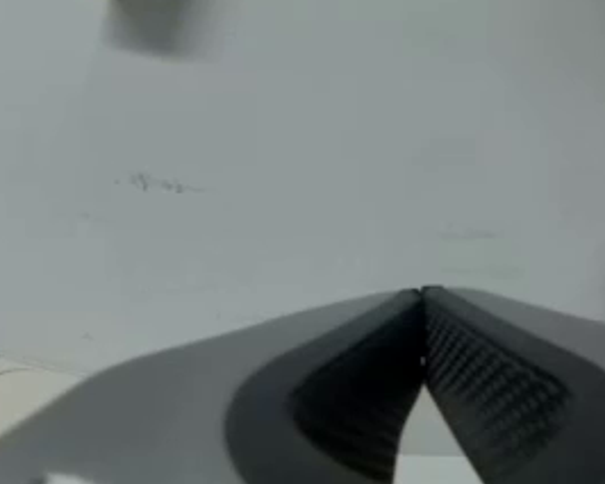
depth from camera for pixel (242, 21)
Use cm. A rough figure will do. 37 cm
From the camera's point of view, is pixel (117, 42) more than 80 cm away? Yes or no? No
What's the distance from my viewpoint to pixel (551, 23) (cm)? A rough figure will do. 43 cm
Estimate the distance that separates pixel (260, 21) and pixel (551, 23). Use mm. 534 mm
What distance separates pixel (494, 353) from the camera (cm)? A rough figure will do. 7 cm
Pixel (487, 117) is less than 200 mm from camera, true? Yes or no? No
